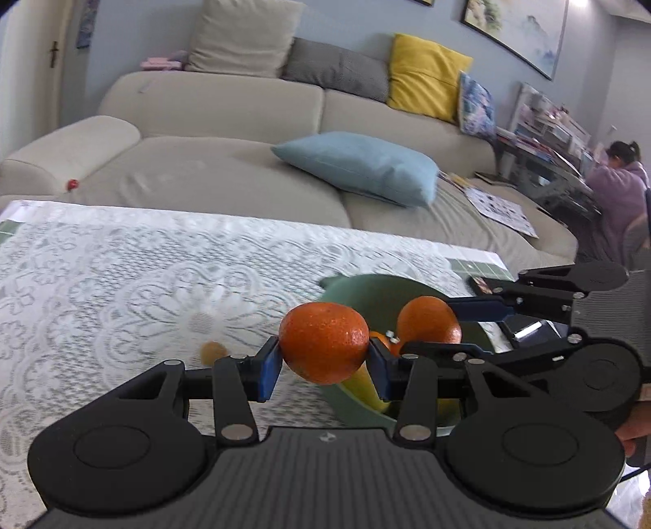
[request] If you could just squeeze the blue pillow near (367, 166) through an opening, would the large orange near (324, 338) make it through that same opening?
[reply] yes
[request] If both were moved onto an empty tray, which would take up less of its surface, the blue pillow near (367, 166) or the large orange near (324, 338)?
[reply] the large orange
